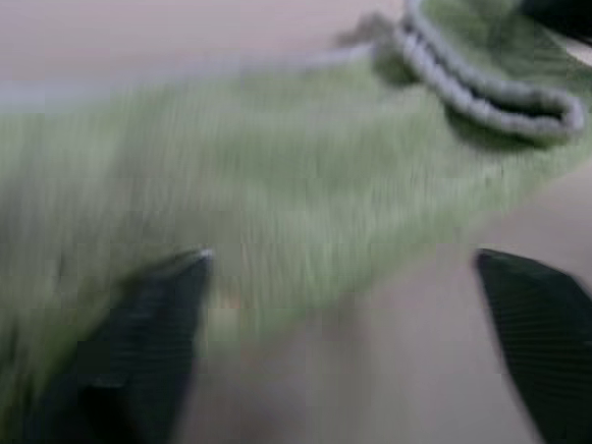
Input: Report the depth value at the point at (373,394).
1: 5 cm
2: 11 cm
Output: 2
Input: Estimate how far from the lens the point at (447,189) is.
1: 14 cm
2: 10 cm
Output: 1
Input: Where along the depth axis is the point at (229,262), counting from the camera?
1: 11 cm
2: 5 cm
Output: 1
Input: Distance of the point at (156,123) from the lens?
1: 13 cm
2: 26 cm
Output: 1
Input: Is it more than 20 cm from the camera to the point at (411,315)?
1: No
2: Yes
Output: 1
